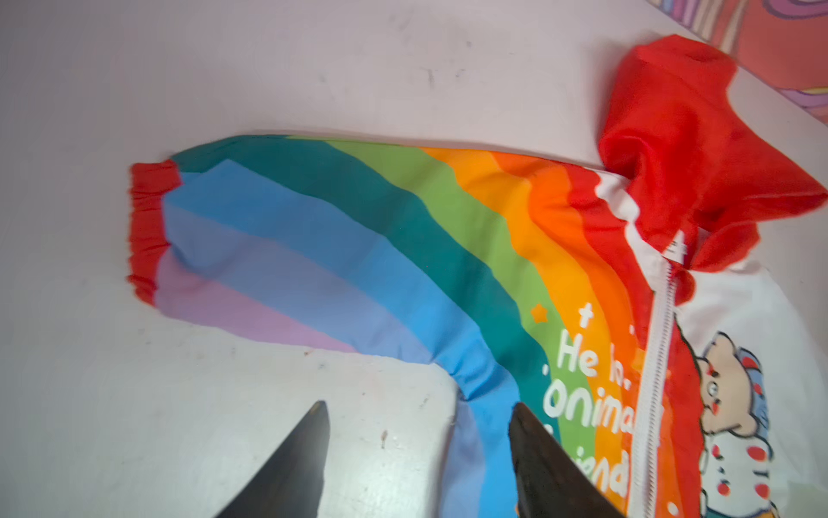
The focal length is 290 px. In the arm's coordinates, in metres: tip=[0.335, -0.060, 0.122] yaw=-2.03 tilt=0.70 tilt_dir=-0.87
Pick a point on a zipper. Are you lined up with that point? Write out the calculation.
Zipper: at (651, 389)
Going straight down, the gripper lands at: (362, 361)
Offset right in the picture ≈ 0.262 m
Offset up in the picture ≈ -0.036 m
Picture right, in the arm's axes = (cos(yaw), sin(yaw)) = (cos(-2.03), sin(-2.03)) = (-0.443, -0.896)
Picture up, in the arm's axes = (-sin(yaw), cos(yaw)) = (0.896, -0.443)
Move = offset right * picture right + offset up * picture up = 0.262 * (-0.443, -0.896) + (-0.036) * (0.896, -0.443) = (-0.148, -0.219) m
New position = tip + move = (0.335, -0.060) + (-0.148, -0.219) = (0.187, -0.279) m
Length of the move = sqrt((-0.148)^2 + (-0.219)^2) = 0.264 m
Lined up (within 0.02 m)? 0.264 >= 0.02, so no
